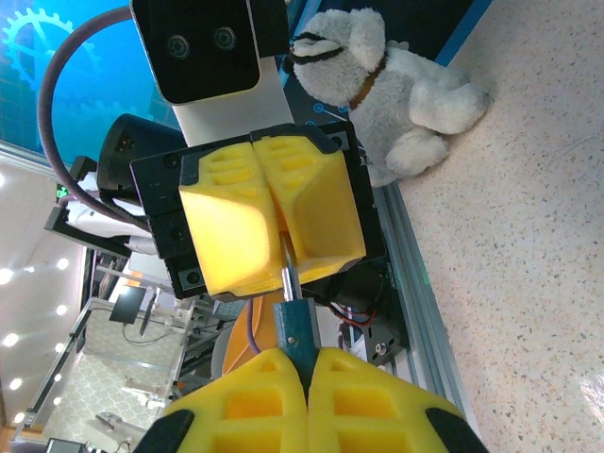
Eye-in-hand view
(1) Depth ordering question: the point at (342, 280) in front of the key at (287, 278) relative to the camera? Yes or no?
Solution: no
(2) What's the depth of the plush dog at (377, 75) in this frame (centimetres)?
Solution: approximately 43.0 centimetres
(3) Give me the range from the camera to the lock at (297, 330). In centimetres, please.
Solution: approximately 8.7 centimetres
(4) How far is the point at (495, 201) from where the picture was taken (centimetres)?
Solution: approximately 35.7 centimetres
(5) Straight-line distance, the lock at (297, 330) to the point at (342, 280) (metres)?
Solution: approximately 0.369 metres
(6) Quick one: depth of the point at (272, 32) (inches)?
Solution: approximately 5.9 inches
